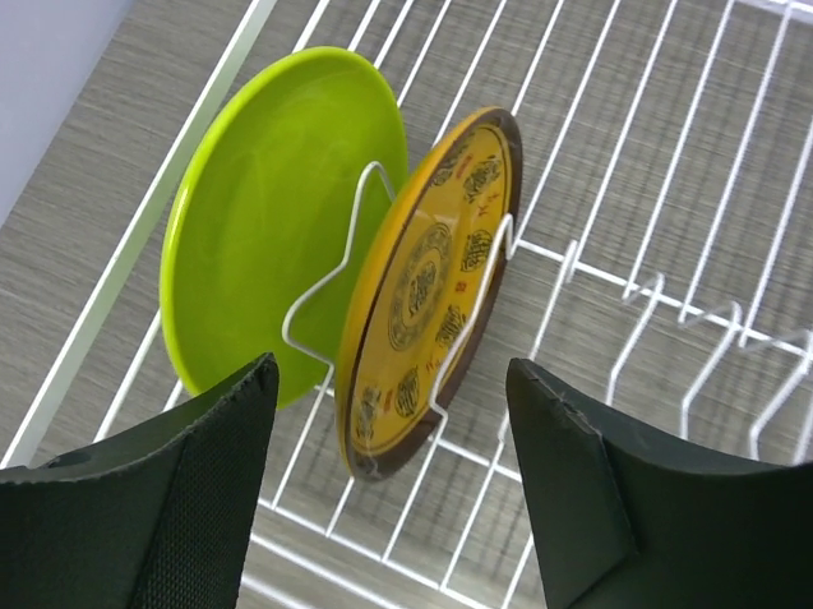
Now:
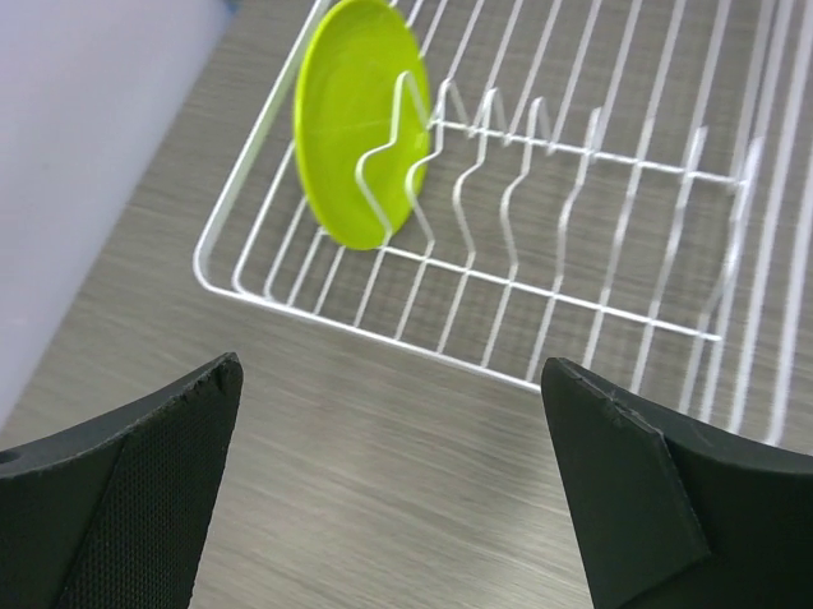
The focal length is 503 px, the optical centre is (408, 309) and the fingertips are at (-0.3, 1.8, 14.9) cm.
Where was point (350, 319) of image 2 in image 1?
[267, 496]
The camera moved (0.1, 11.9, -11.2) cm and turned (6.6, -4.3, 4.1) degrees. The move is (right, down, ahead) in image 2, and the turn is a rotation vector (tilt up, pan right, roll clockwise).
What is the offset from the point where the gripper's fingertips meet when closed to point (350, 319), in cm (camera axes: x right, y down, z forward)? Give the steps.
Match in image 1: (267, 496)
Lens distortion: small
Without the rotation = (267, 496) rotated by (-6.6, 4.3, -4.1) degrees = (317, 570)
Disparity in y = 570 − 319 = 251 px
Pixels from centre = 570 − 309 = 261 px
Depth = (focal length × move down − pixels from centre × move ahead) ÷ disparity = (503 × 11.9 − 261 × (-11.2)) ÷ 251 = (5985.7 − (-2923.2)) ÷ 251 = 8908.9 ÷ 251 = 35.5 cm
Right of the camera = (x − centre x) × depth ÷ focal length = (350 − 408) × 35.5 ÷ 503 = -4.1 cm
Down from the camera = (y − centre y) × depth ÷ focal length = (319 − 309) × 35.5 ÷ 503 = 0.7 cm
From the fingertips = (right, down, depth) − fingertips = (-4.1, 0.7, 35.5) − (-0.3, 1.8, 14.9) = (-3.8, -1.1, 20.6) cm
If I closed now, would that point be between the fingertips? no
